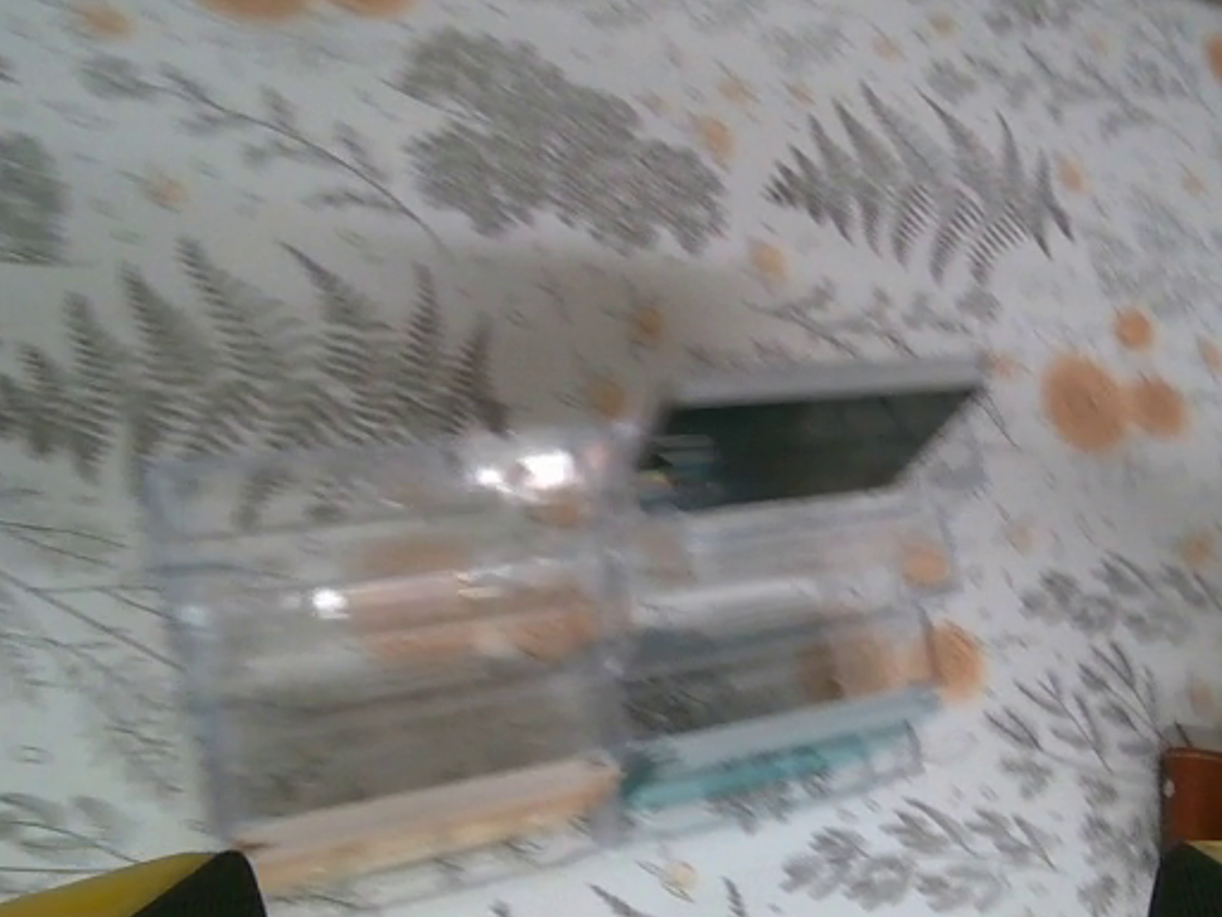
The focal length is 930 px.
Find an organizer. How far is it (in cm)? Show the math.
Pixel: (500, 650)
Endpoints: (186, 692), (948, 576)
Size in pixels = √((948 − 186)² + (692 − 576)²) = 771 px
Real size ≈ 25.9 cm
Distance = focal length × real size / size in pixels = 930 × 25.9 / 771 = 31.2 cm
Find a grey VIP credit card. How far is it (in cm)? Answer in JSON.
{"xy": [817, 431], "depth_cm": 22.5}
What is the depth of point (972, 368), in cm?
22.6
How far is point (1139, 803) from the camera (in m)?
0.353
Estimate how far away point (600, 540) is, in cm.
31.3
